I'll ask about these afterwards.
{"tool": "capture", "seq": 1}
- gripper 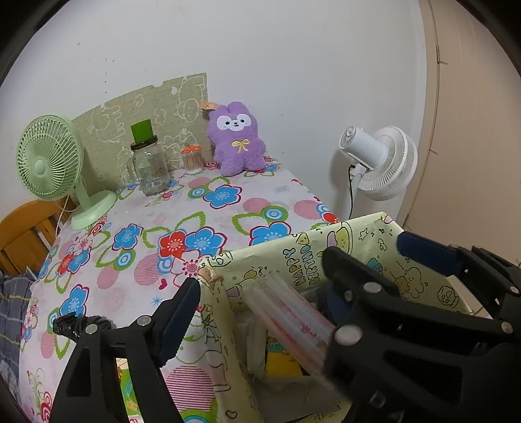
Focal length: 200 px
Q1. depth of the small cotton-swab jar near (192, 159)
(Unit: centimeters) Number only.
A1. 49.4

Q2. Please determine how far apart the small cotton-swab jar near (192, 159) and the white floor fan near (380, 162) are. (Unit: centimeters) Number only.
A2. 58.8

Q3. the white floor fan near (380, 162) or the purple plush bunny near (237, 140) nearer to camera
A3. purple plush bunny

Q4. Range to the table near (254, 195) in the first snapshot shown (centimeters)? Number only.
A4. 41.2

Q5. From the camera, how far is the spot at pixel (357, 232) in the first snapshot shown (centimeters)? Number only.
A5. 18.4

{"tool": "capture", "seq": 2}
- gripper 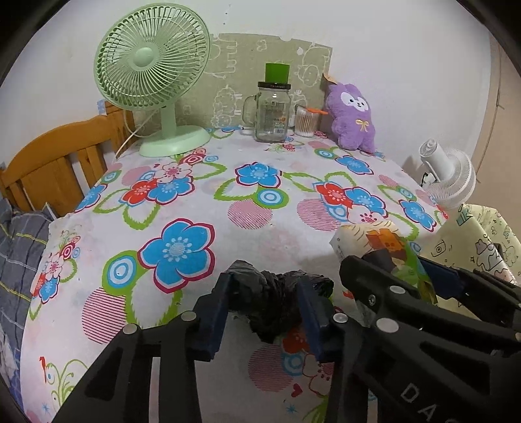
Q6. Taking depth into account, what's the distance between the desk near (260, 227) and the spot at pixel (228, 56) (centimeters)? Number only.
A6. 47.1

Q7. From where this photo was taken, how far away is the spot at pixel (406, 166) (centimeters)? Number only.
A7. 69.2

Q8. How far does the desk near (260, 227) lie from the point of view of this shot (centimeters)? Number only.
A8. 22.3

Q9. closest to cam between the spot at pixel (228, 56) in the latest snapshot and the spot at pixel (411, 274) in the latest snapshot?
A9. spot at pixel (411, 274) in the latest snapshot

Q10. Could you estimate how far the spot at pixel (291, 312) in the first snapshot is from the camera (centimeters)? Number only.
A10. 13.4

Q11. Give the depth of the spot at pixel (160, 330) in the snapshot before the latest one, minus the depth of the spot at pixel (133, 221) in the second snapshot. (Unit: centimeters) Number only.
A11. -15.0

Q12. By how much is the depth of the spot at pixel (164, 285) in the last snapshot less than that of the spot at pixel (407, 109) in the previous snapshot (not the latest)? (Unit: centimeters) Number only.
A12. 51.6

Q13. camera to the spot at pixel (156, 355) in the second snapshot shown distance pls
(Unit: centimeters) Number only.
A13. 6.2

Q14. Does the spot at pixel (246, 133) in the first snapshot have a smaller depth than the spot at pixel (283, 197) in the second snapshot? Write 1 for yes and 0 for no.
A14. 0

